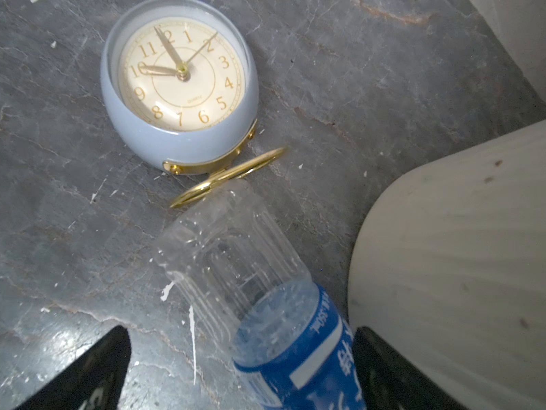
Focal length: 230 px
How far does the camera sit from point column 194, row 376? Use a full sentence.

Point column 194, row 376 lies at roughly 14.5 cm from the camera.

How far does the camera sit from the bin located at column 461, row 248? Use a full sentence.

The bin located at column 461, row 248 lies at roughly 11.7 cm from the camera.

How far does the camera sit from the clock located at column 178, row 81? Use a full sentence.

The clock located at column 178, row 81 lies at roughly 11.6 cm from the camera.

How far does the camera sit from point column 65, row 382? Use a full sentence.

Point column 65, row 382 lies at roughly 5.7 cm from the camera.

